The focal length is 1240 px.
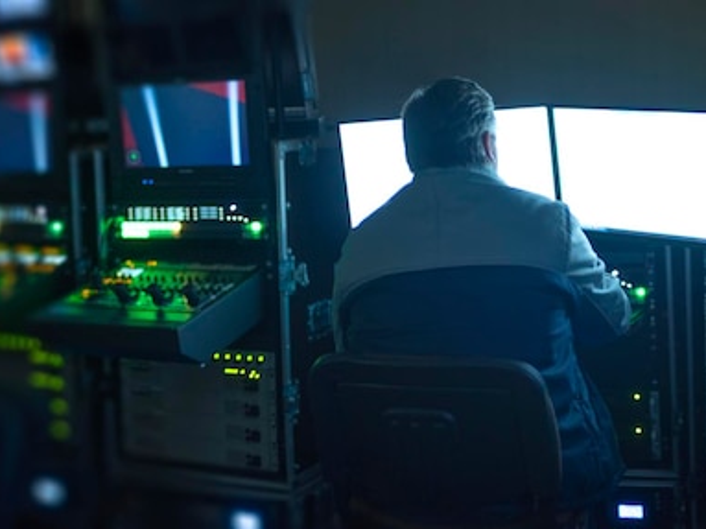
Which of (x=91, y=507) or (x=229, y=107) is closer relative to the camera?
(x=91, y=507)

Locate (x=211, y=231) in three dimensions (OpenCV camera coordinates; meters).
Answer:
(-0.27, -0.06, 2.33)

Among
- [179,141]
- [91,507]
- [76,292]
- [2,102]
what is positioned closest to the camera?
[2,102]

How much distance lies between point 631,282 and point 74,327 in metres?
1.07

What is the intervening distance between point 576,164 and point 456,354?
2.50 feet

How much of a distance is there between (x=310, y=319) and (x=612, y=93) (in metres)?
0.85

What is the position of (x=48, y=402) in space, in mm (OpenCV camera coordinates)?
(-337, 153, 1373)

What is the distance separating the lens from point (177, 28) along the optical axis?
1.20 metres

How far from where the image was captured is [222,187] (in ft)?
7.60

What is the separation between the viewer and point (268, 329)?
7.63ft

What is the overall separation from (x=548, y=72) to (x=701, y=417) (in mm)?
834

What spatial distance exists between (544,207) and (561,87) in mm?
1048

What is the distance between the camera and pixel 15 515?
4.28 feet

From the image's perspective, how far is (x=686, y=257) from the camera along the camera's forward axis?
7.60 feet

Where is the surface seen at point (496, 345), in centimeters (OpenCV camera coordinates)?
(19, 11, 167)

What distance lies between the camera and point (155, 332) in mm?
2017

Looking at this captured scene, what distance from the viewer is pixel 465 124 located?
1.83 meters

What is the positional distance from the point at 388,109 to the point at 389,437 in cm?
133

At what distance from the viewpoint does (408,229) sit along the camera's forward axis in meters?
1.75

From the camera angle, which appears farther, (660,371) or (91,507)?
(660,371)

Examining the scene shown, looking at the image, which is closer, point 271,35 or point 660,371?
point 271,35

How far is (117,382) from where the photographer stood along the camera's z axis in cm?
237

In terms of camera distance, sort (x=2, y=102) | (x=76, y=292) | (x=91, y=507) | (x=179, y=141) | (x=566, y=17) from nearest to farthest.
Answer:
1. (x=2, y=102)
2. (x=91, y=507)
3. (x=76, y=292)
4. (x=179, y=141)
5. (x=566, y=17)
